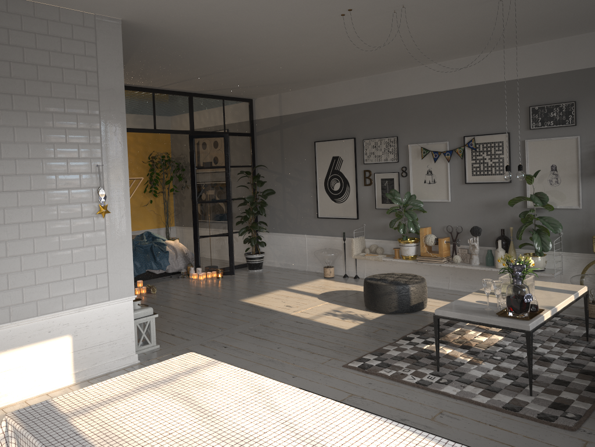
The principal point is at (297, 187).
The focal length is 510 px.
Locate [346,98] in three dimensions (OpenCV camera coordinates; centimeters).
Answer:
(74, -138, 786)

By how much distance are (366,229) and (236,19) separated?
161 inches

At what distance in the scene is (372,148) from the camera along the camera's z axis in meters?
7.55

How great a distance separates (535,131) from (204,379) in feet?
17.2

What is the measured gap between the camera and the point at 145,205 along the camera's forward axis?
420 inches

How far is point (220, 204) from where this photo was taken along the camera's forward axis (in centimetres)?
836

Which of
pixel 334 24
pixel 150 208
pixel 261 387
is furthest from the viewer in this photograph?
pixel 150 208

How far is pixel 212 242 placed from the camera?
837cm

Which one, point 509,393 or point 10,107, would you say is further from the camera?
point 10,107

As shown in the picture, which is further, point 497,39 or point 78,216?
point 497,39

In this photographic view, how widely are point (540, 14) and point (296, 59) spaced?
107 inches

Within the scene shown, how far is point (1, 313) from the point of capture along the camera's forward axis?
12.2ft

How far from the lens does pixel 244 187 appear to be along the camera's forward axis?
915cm

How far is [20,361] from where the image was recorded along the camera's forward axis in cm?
385

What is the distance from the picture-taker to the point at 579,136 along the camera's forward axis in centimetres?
567

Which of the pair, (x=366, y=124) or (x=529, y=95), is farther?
(x=366, y=124)

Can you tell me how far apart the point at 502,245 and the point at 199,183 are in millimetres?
4673

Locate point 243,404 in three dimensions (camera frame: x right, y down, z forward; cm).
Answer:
(-19, 77, 183)

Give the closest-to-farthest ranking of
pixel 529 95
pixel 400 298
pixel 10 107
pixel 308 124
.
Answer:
pixel 10 107 < pixel 400 298 < pixel 529 95 < pixel 308 124

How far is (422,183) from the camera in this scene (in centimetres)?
702

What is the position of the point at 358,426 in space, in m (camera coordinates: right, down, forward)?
(0.19, 0.76, 1.63)

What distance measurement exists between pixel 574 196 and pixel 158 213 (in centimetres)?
795

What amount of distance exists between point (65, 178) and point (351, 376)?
274cm
